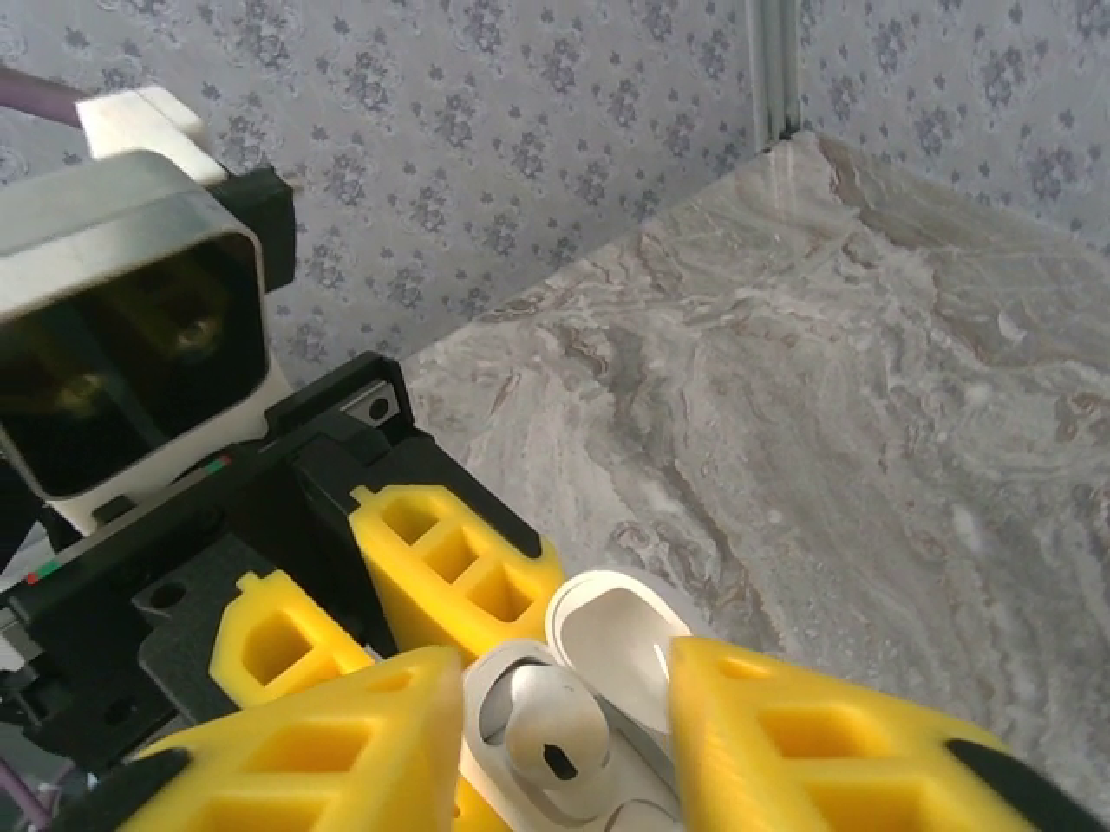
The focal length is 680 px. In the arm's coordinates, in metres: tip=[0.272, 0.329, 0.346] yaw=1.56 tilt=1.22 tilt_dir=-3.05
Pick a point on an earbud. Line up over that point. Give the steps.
Earbud: pixel (541, 728)
Where the gripper would land: (577, 692)
Offset right in the picture ≈ -0.005 m
Offset up in the picture ≈ -0.005 m
Picture right, in the arm's axes = (cos(yaw), sin(yaw)) = (cos(1.56), sin(1.56)) = (0.011, 1.000)
Picture up, in the arm's axes = (-sin(yaw), cos(yaw)) = (-1.000, 0.011)
Move = offset right · picture right + offset up · picture up = -0.005 · (0.011, 1.000) + (-0.005) · (-1.000, 0.011) = (0.005, -0.005) m
Goal = tip + move = (0.272, 0.329) + (0.005, -0.005) = (0.277, 0.324) m
Distance to move = √(0.005² + (-0.005)²) = 0.007 m
Already lined up (within 0.02 m)? 0.007 < 0.02, so yes
